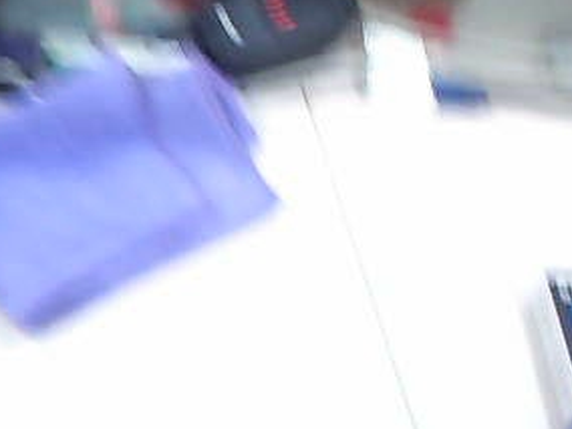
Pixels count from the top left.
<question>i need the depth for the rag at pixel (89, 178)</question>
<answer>Depth: 461 millimetres.</answer>
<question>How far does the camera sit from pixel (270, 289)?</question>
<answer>Depth: 460 millimetres.</answer>
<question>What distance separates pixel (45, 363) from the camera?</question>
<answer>That's 407 millimetres.</answer>
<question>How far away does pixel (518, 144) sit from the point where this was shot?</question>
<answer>Its depth is about 572 millimetres.</answer>
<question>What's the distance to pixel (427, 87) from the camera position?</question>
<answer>Close to 576 millimetres.</answer>
